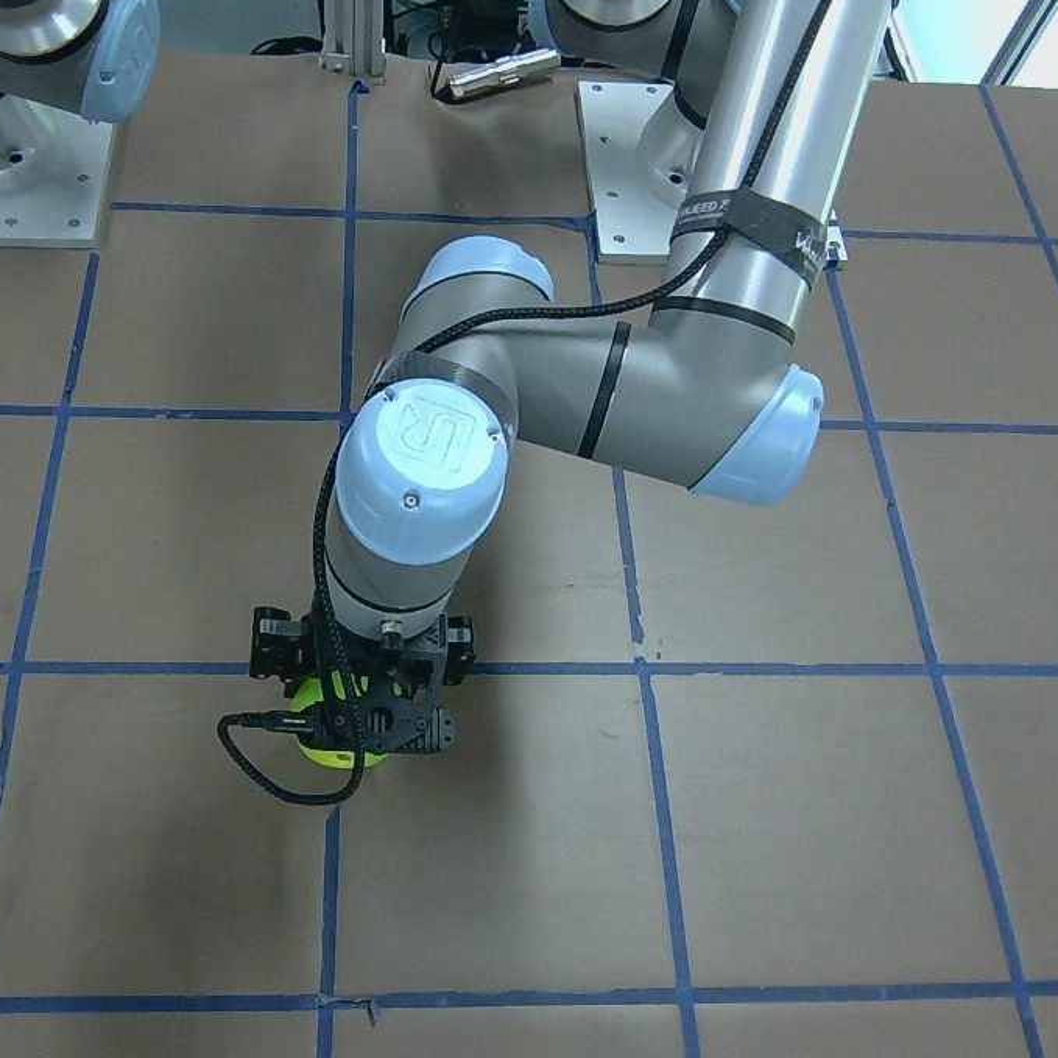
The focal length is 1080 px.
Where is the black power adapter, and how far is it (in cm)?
(482, 7), 223.8 cm
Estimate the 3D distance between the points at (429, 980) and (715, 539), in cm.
42.6
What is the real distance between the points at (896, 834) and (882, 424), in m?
0.374
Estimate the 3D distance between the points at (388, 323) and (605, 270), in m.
0.225
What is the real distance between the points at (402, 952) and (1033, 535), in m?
0.643
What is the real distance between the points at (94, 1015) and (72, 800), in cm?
14.9
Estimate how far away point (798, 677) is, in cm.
86.7
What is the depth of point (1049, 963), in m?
0.768
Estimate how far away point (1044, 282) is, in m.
1.091
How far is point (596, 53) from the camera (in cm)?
100.2
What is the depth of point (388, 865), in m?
0.779
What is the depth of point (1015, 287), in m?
1.089
